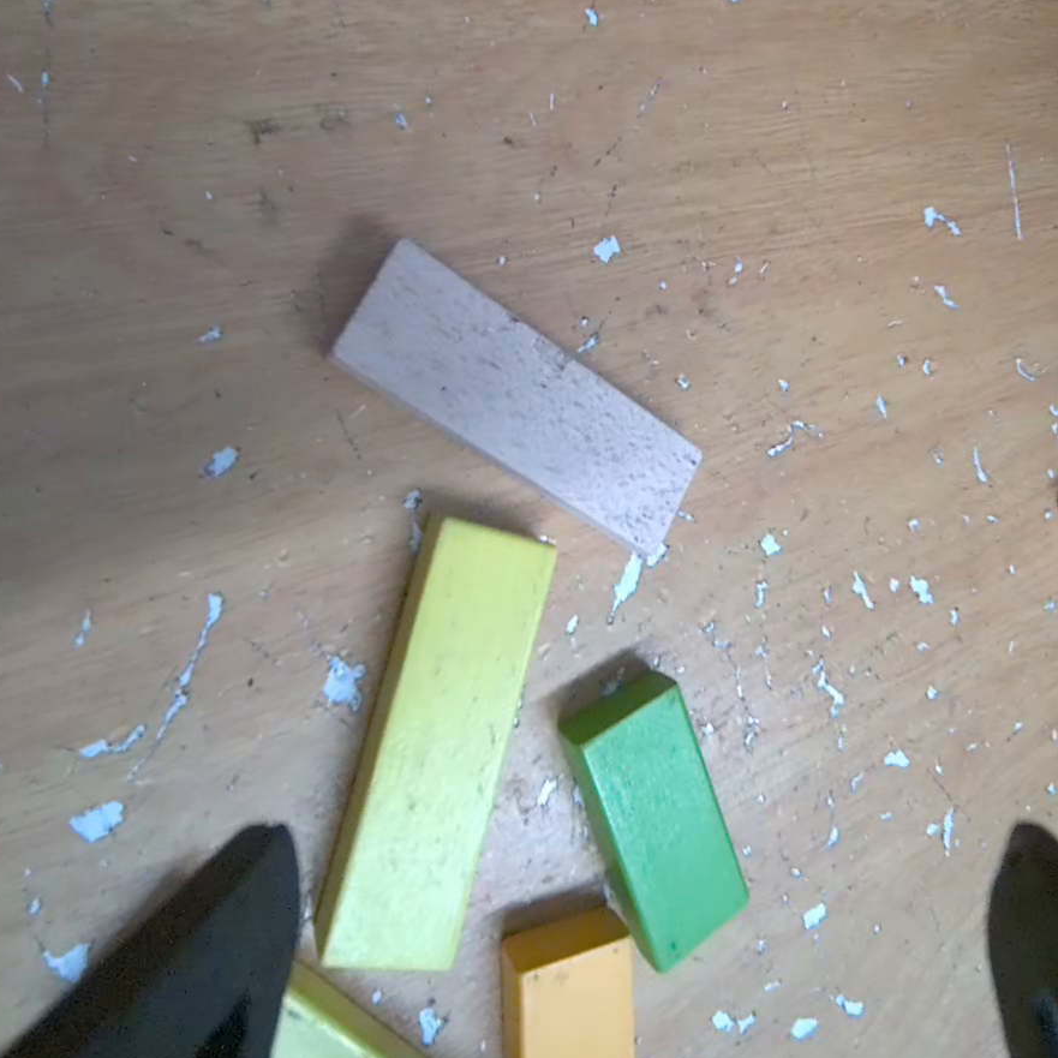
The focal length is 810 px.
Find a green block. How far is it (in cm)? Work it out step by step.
Location: (634, 748)
Endpoints: (614, 692), (699, 944)
Size in the image = sqrt((699 - 614)^2 + (944 - 692)^2) = 266 px
Physical size ≈ 6.3 cm
Distance = focal length * physical size / size in the image = 810 * 6.3 / 266 = 19.2 cm
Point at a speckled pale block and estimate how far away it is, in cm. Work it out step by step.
Location: (434, 344)
Endpoints: (365, 298), (682, 497)
Size in the image = sqrt((682 - 365)^2 + (497 - 298)^2) = 374 px
Physical size ≈ 8.9 cm
Distance = focal length * physical size / size in the image = 810 * 8.9 / 374 = 19.3 cm
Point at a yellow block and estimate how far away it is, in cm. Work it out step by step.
Location: (401, 873)
Endpoints: (368, 735), (500, 769)
Size in the image = sqrt((500 - 368)^2 + (769 - 735)^2) = 136 px
Physical size ≈ 3.1 cm
Distance = focal length * physical size / size in the image = 810 * 3.1 / 136 = 18.5 cm
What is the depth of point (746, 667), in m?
0.23
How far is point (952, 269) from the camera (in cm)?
27.0
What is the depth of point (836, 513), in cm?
24.6
